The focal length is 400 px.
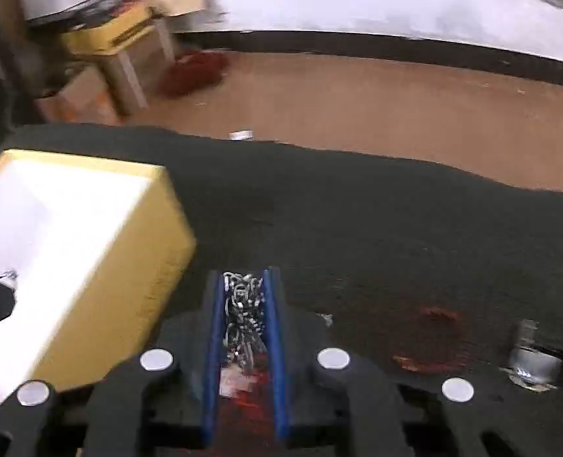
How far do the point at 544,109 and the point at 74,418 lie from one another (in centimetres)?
153.4

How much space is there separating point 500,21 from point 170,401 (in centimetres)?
157.1

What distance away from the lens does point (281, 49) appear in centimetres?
157.8

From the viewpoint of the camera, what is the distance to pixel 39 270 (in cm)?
40.3

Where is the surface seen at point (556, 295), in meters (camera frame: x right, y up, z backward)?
(0.260, -0.070, -0.307)

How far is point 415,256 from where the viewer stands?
0.363 metres

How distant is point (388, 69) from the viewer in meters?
1.409

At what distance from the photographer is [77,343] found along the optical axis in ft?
0.845

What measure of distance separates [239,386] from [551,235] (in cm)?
33.9

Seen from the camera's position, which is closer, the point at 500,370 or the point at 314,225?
the point at 500,370

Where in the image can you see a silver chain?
(243,312)

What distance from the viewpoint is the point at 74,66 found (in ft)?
4.044

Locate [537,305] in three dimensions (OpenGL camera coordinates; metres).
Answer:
(0.236, -0.076, -0.307)

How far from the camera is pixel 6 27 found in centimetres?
103.7

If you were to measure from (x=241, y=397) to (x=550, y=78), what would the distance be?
158.2 centimetres

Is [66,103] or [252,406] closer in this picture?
[252,406]

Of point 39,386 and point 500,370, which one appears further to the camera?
point 500,370

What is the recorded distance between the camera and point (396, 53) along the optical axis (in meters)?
1.415

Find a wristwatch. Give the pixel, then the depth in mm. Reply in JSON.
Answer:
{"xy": [533, 361], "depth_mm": 260}
